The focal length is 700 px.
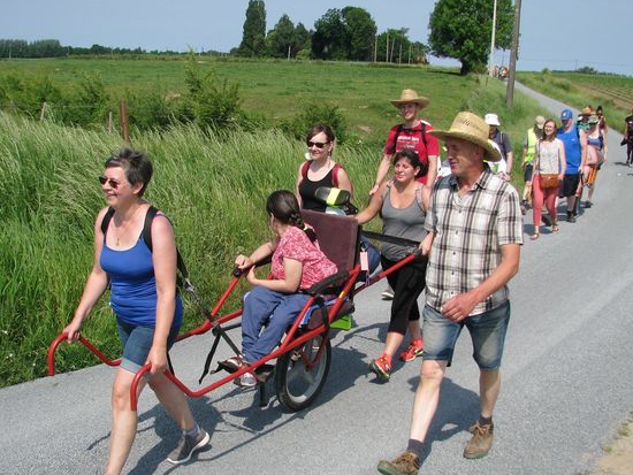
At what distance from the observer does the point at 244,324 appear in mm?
4623

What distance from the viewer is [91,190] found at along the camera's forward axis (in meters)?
8.52

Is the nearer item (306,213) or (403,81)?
(306,213)

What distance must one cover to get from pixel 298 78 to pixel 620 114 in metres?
30.2

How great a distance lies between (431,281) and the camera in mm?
4124

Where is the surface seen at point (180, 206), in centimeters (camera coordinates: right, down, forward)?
(-169, -38, 865)

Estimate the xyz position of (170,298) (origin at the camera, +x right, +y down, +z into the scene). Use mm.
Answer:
(-775, 325, 3715)

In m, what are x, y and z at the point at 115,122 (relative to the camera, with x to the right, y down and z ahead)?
(-5.02, -2.88, 17.55)

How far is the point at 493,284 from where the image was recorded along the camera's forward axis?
3753 mm

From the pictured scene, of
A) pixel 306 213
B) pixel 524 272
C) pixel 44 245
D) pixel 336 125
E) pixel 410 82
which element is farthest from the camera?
pixel 410 82

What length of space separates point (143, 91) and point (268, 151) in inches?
539

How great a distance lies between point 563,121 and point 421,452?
8.95 meters

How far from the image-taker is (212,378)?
5.44 meters

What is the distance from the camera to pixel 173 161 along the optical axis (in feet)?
33.1

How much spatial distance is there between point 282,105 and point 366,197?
98.5 ft

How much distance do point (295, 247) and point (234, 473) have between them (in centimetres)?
151

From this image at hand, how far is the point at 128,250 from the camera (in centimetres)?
373

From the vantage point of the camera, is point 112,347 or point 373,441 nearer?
point 373,441

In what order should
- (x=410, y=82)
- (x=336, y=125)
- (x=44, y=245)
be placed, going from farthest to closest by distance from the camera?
(x=410, y=82) > (x=336, y=125) > (x=44, y=245)

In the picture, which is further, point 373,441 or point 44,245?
point 44,245

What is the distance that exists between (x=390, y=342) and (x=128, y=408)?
247 cm

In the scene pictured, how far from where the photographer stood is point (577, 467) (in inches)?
162

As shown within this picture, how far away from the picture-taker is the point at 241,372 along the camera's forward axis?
4241 millimetres
